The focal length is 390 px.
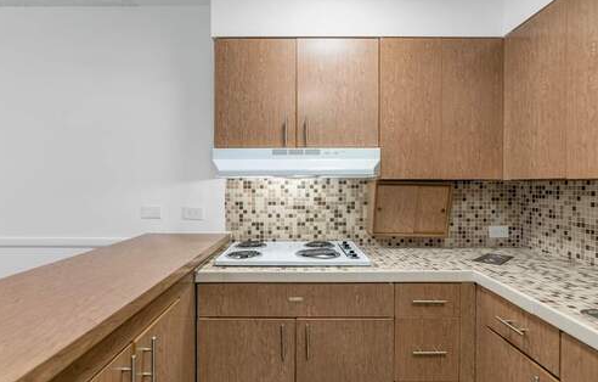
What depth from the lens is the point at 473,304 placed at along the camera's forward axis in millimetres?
1787

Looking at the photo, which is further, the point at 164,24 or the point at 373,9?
the point at 164,24

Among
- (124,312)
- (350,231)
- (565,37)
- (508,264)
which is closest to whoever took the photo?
(124,312)

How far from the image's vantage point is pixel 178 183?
2.53 metres

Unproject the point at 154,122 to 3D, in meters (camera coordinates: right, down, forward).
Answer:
(-0.93, -0.44, 2.52)

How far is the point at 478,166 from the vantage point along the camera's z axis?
2.10 meters

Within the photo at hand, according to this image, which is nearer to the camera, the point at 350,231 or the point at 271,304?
the point at 271,304

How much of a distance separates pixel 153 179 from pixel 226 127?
76 centimetres

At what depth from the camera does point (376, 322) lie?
179cm

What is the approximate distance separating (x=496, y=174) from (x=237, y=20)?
1605mm

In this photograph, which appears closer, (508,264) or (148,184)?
(508,264)

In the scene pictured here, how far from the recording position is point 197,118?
8.26 ft

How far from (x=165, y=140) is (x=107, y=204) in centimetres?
57

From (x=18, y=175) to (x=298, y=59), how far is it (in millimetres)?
1947

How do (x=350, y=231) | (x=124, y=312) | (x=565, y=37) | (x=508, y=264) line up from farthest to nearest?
(x=350, y=231)
(x=508, y=264)
(x=565, y=37)
(x=124, y=312)

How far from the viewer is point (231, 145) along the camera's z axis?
6.82 ft

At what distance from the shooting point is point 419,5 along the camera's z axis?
6.89 feet

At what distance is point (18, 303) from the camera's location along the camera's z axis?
1.09 m

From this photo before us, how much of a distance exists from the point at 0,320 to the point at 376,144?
1.70 metres

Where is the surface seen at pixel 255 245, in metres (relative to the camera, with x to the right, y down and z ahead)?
(-0.25, 0.32, 2.30)

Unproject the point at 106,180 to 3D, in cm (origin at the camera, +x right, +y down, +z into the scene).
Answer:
(-125, -7, 253)

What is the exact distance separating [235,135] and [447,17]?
1297 millimetres

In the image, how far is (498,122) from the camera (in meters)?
2.10
